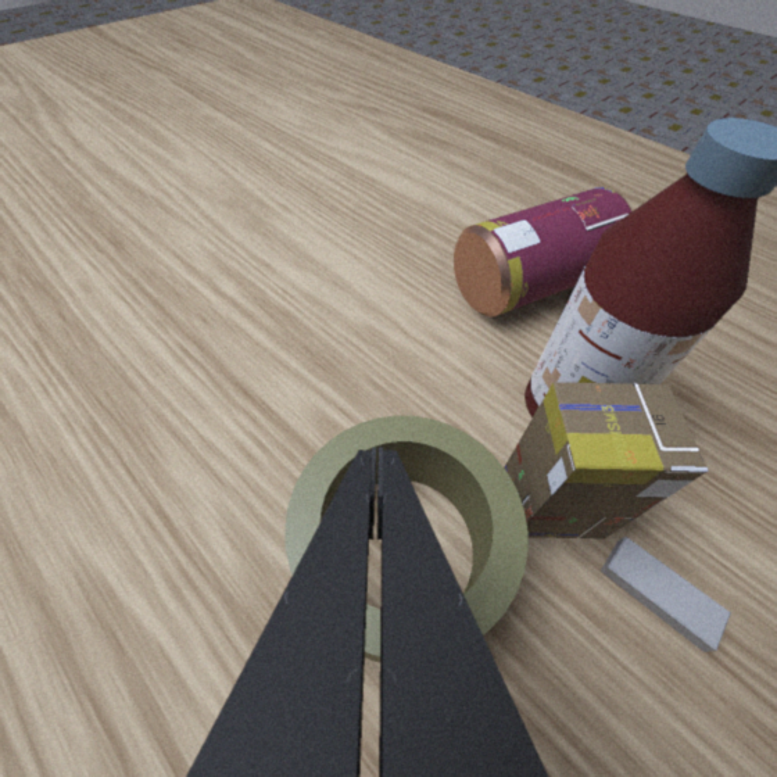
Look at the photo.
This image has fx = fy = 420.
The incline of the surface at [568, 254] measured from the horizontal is 56 degrees.
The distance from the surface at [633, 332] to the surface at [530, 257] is 113 mm.
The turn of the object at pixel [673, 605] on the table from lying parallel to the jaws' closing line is 42 degrees.
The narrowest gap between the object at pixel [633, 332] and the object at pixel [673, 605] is 58 mm.
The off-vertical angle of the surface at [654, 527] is 90 degrees.
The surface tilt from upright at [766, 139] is 90 degrees.
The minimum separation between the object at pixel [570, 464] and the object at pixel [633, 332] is 17 mm.
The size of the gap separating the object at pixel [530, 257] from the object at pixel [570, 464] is 109 mm.
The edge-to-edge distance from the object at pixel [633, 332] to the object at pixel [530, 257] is 42 mm.
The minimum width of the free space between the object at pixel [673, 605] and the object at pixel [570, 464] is 6 mm.
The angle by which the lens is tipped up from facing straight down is 35 degrees.
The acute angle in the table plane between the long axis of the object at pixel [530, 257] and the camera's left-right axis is 27 degrees.
